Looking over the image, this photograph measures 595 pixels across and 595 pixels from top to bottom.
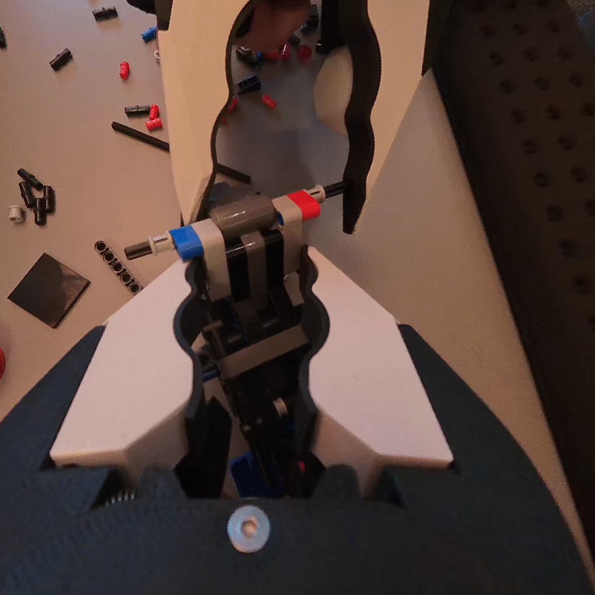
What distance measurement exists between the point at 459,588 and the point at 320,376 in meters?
0.040

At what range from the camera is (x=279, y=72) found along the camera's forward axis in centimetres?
23.3

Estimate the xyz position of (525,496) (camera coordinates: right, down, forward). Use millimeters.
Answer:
(36, 32, 63)

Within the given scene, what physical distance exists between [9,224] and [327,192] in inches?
7.36

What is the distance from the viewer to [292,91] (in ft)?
0.761

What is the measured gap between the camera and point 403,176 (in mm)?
232

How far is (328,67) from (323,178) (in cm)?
7.0

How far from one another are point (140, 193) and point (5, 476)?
0.181 meters

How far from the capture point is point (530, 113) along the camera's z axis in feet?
0.758

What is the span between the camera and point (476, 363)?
8.47 inches

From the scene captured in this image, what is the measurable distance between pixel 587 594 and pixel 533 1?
13.03 inches

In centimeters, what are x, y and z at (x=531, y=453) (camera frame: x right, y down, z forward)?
(12.3, 8.3, 21.0)

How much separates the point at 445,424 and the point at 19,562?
0.072 meters

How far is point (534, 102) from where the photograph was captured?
0.233 meters

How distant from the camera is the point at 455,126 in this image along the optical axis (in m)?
0.242

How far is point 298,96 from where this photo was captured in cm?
23.2

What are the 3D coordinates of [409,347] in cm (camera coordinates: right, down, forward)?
(2.6, 1.2, 9.0)

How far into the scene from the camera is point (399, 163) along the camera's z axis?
234mm
